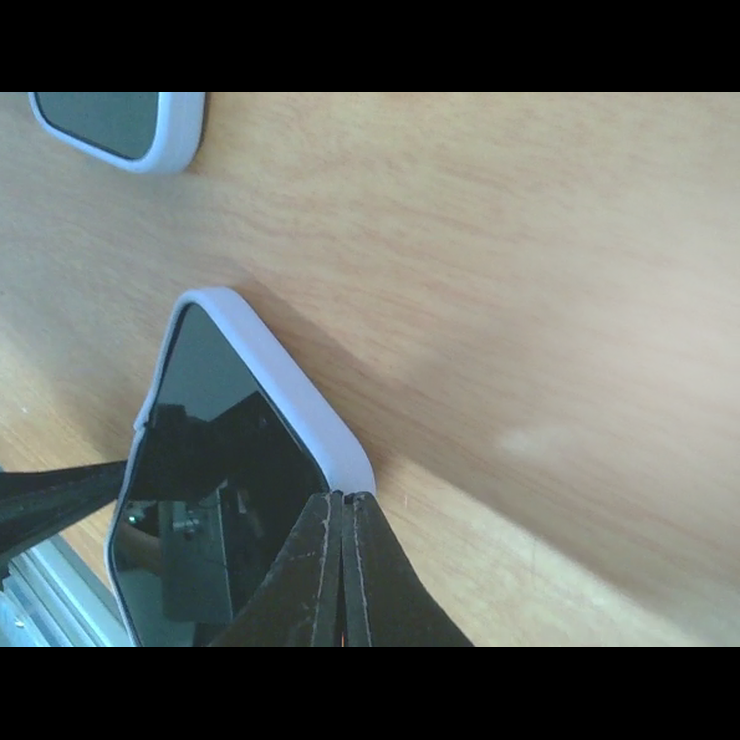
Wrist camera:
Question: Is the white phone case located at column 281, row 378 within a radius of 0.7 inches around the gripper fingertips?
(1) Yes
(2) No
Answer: 2

